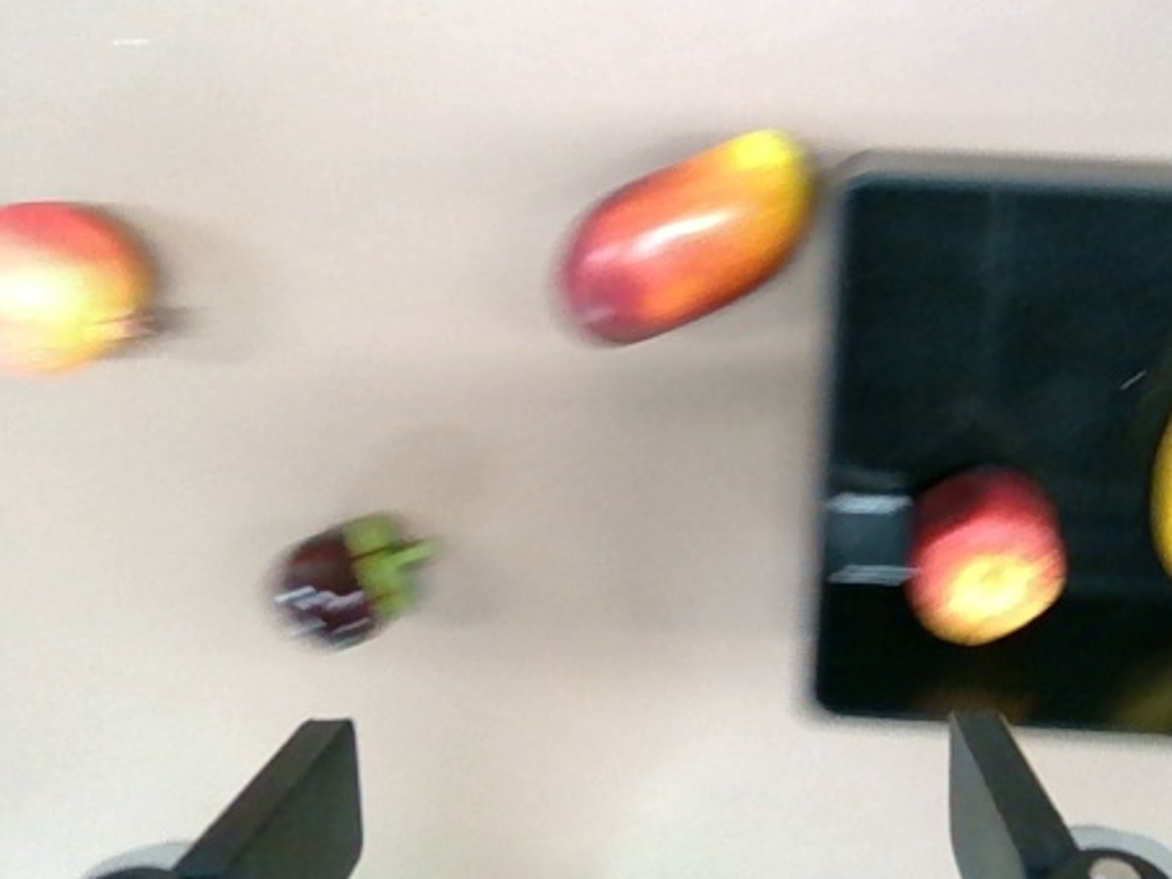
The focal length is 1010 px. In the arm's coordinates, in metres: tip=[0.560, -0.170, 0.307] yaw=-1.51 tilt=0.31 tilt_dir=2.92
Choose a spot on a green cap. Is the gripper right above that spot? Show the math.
Green cap: pixel (351, 579)
Where the gripper would land: (754, 264)
Error right in the picture ~ -0.201 m
Error up in the picture ~ -0.165 m
Picture right, in the arm's axes = (cos(yaw), sin(yaw)) = (cos(-1.51), sin(-1.51)) = (0.061, -0.998)
Picture up, in the arm's axes = (-sin(yaw), cos(yaw)) = (0.998, 0.061)
Move = error right * picture right + error up * picture up = -0.201 * (0.061, -0.998) + (-0.165) * (0.998, 0.061) = (-0.177, 0.191) m
New position = tip + move = (0.560, -0.170) + (-0.177, 0.191) = (0.383, 0.021) m
Distance to move = sqrt((-0.177)**2 + 0.191**2) = 0.260 m
Lined up (within 0.02 m)? 0.260 >= 0.02, so no
